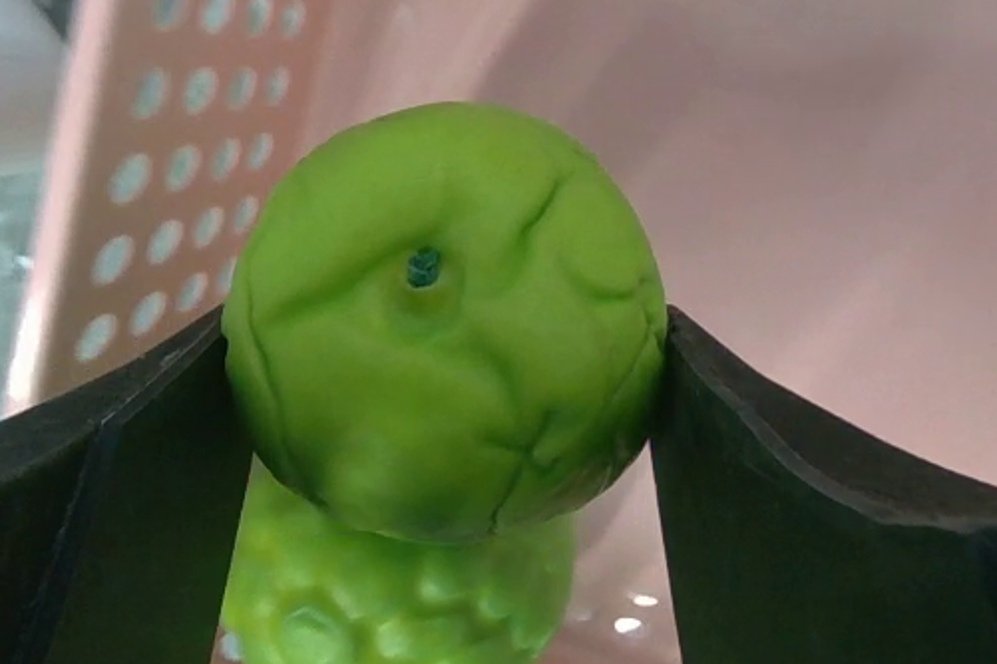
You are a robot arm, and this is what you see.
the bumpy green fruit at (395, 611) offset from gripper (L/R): left 1.0 cm
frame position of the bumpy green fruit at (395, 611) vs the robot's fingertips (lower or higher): lower
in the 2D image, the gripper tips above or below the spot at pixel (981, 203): below
